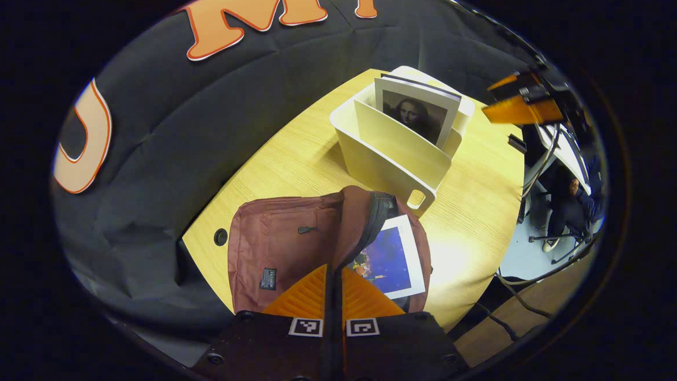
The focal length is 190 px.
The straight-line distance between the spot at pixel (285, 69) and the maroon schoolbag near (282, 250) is 17.7 in.
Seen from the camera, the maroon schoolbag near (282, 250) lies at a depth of 12.6 in.
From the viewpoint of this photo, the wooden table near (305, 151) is 19.6 in away.
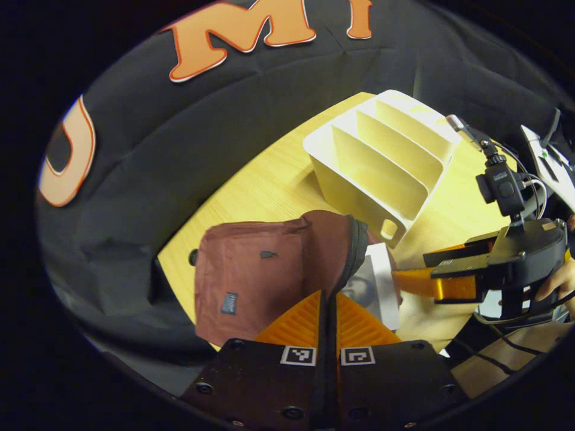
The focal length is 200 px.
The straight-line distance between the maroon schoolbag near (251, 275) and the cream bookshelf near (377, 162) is 13.5 in.
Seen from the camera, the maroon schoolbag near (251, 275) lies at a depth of 13.7 in.
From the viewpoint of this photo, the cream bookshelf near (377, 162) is 12.6 in away.
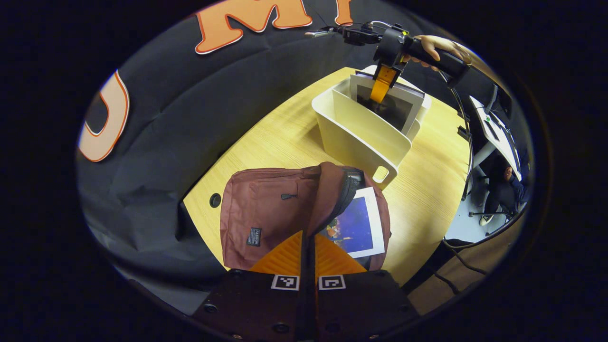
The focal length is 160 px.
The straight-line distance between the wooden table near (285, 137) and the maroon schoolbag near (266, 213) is 11.2 in.
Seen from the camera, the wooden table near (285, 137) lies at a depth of 19.0 in.
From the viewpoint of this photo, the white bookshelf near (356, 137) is 10.5 in away.
